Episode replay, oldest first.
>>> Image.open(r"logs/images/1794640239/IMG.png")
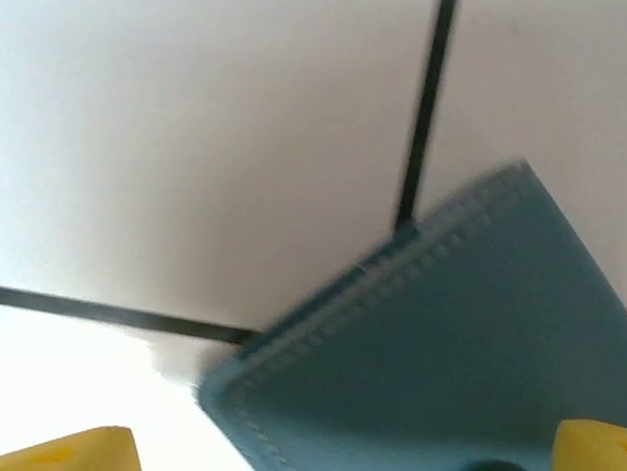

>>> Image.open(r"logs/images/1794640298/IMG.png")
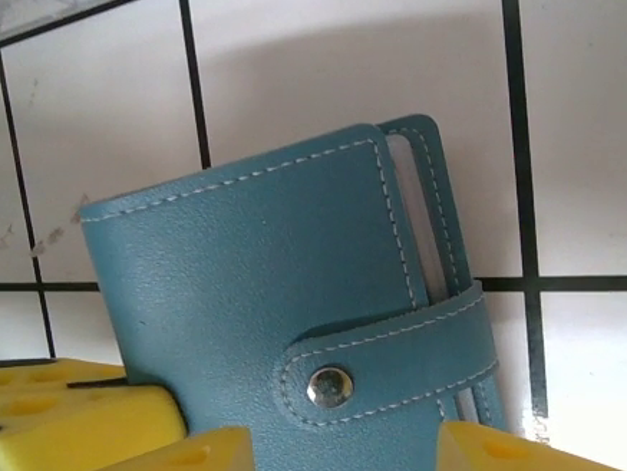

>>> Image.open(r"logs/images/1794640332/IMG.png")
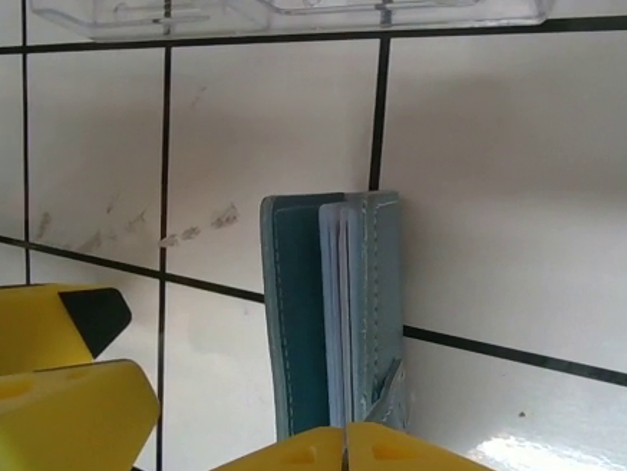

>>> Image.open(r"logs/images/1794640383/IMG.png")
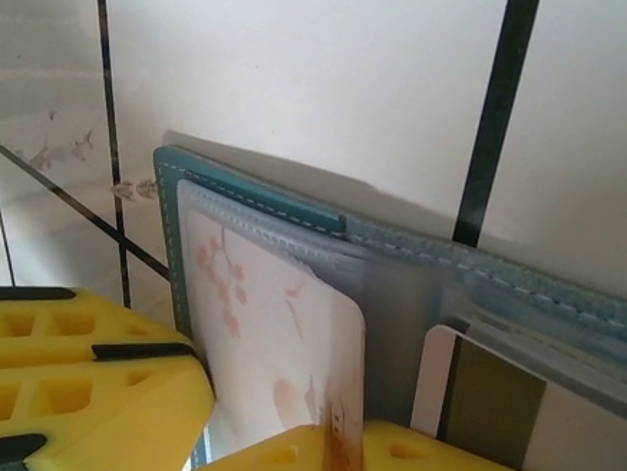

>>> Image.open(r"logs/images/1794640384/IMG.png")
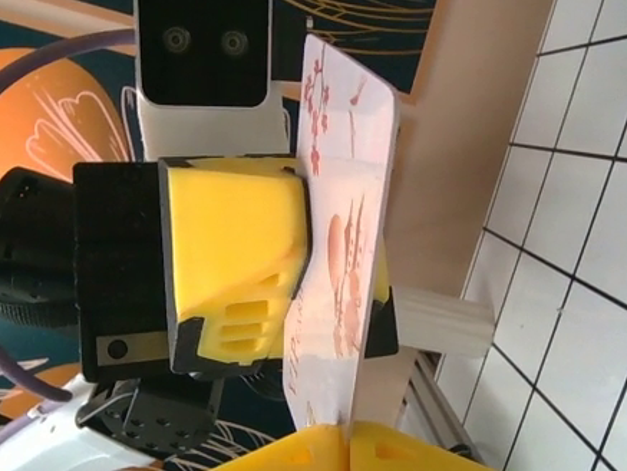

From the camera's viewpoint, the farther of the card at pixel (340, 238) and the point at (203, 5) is the point at (203, 5).
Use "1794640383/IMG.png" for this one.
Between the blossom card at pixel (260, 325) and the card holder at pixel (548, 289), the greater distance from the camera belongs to the blossom card.
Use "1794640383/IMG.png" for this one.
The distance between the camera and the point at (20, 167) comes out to 20.0 centimeters.
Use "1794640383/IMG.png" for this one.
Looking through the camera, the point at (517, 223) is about 7.4 centimeters away.
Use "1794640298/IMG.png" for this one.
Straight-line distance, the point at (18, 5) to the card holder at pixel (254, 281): 17.2 centimeters.
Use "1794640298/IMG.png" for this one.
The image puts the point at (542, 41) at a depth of 13.2 centimeters.
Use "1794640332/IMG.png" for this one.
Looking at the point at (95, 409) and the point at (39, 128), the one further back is the point at (39, 128).
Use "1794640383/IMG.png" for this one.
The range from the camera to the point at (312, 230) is 9.6 centimeters.
